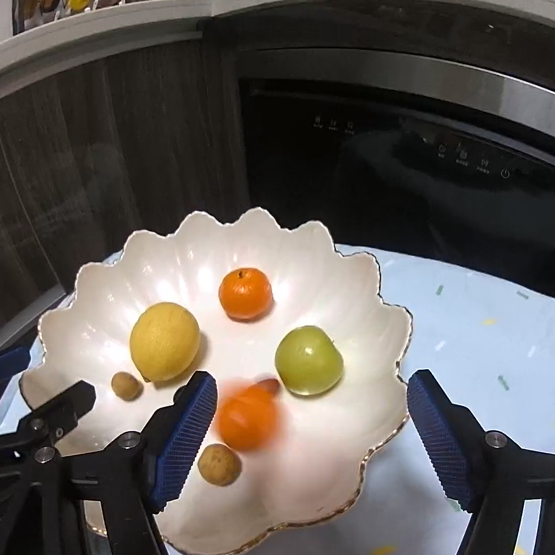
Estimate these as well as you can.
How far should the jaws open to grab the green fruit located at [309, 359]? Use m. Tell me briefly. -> The green fruit located at [309, 359] is roughly 0.044 m across.
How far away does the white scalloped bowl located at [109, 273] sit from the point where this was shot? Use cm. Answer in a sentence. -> The camera sees the white scalloped bowl located at [109, 273] at a depth of 25.3 cm.
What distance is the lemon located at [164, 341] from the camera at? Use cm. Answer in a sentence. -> Relative to the camera, the lemon located at [164, 341] sits at a depth of 20.6 cm.
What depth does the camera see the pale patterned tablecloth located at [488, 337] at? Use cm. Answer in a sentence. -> The pale patterned tablecloth located at [488, 337] has a depth from the camera of 26.6 cm.
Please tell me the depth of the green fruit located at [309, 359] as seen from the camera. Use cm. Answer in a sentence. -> Seen from the camera, the green fruit located at [309, 359] lies at a depth of 20.3 cm.
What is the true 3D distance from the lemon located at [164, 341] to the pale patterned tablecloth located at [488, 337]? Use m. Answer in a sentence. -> As the crow flies, the lemon located at [164, 341] to the pale patterned tablecloth located at [488, 337] is 0.276 m.
